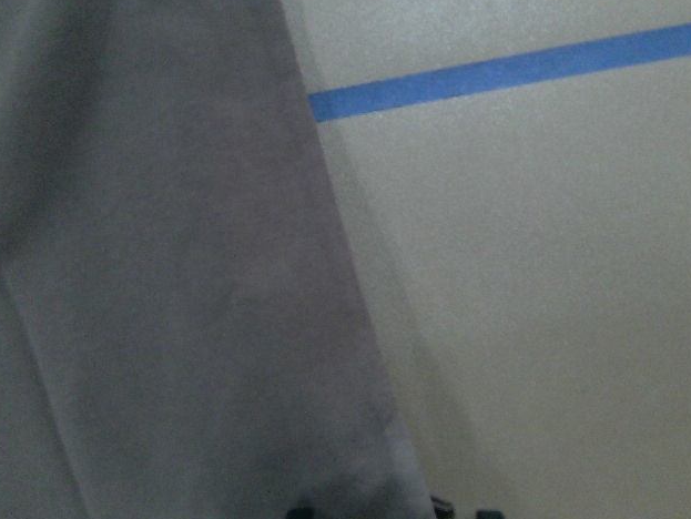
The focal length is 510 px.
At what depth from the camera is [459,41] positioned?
6.58 inches

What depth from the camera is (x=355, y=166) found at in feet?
0.553

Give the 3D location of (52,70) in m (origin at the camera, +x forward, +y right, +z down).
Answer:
(0.176, -0.100, -0.065)

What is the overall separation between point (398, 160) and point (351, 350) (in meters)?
0.064

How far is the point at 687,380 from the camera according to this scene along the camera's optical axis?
0.153 m

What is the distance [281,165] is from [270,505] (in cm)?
10.8

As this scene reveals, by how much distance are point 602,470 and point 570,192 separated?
8.6 centimetres

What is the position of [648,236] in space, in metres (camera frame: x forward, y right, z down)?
(0.157, 0.093, -0.007)

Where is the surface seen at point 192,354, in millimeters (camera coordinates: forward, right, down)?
(167, -50, 31)

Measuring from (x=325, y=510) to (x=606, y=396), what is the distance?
0.093m

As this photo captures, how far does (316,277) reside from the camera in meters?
0.166

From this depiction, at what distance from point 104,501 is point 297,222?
0.365ft

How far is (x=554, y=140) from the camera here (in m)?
0.162

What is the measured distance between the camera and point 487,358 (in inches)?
6.31

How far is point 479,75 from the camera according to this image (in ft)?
0.542

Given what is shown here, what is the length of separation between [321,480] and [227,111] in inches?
4.84

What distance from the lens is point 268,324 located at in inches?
6.49

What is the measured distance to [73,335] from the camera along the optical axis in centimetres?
17.2
